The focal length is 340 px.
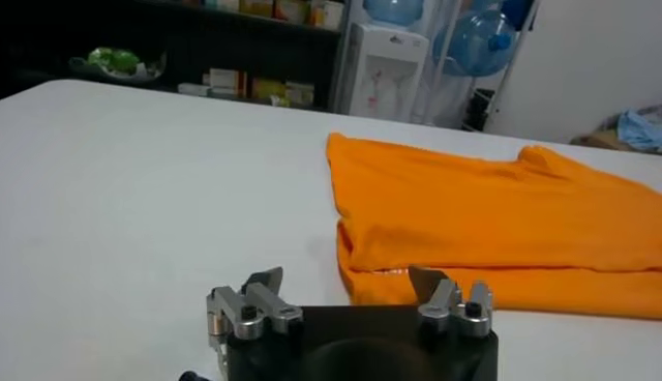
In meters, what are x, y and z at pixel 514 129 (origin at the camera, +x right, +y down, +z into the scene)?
(1.135, -0.401, 2.126)

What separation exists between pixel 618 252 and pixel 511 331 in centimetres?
20.5

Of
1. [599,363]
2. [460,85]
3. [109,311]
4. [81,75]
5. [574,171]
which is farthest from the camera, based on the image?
[460,85]

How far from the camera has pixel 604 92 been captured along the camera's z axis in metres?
2.056

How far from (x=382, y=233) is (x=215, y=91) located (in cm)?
159.0

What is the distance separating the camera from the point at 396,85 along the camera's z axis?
1.546 m

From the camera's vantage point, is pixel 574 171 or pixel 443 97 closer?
pixel 574 171

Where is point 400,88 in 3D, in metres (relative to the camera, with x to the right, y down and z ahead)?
(0.304, -0.480, 1.552)

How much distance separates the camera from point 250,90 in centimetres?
174.0

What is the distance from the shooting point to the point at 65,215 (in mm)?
272

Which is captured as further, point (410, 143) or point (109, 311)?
point (410, 143)

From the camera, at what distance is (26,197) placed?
0.284 metres

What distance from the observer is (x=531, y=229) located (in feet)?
1.198

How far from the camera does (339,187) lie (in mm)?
368

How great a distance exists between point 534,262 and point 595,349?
0.085 m

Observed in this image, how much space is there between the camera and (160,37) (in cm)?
164.5

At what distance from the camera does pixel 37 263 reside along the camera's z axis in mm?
229

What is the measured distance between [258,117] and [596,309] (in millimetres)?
465

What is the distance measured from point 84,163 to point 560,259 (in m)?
0.480

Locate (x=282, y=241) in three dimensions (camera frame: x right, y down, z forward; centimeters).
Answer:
(-4.4, 4.1, 28.9)

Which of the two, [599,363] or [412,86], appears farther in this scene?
[412,86]

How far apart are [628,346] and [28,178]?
20.17 inches

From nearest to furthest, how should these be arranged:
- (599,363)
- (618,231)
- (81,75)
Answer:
1. (599,363)
2. (618,231)
3. (81,75)
